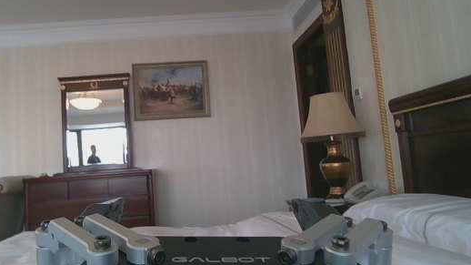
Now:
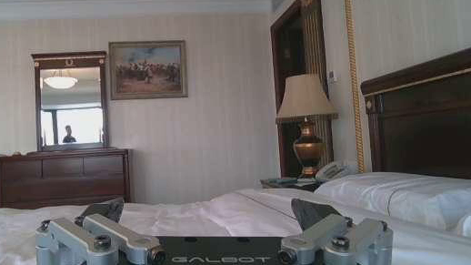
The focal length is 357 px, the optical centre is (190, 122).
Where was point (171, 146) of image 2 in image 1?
[194, 165]
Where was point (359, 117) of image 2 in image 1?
[388, 135]
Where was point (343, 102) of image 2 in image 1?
[370, 120]
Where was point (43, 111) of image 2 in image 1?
[69, 132]
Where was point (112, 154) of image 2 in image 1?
[136, 175]
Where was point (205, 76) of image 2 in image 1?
[227, 95]
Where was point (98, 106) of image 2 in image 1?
[123, 125]
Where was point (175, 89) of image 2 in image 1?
[197, 109]
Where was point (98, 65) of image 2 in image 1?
[122, 86]
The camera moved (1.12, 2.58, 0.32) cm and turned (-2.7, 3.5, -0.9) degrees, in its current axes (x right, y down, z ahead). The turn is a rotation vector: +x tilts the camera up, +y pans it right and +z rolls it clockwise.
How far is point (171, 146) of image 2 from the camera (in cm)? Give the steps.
Match in image 1: (194, 165)
Lens distortion: small
Without the rotation = (194, 165) rotated by (2.7, -3.5, 0.9) degrees = (172, 148)
Disparity in y = 148 - 146 = 2 px, too small to triangulate
Estimated depth ≈ 374.4 cm
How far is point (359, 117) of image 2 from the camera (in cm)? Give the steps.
Match in image 1: (388, 135)
Lens distortion: small
Without the rotation = (388, 135) rotated by (2.7, -3.5, 0.9) degrees = (360, 121)
Disparity in y = 121 - 117 = 4 px, too small to triangulate
Estimated depth ≈ 225.0 cm
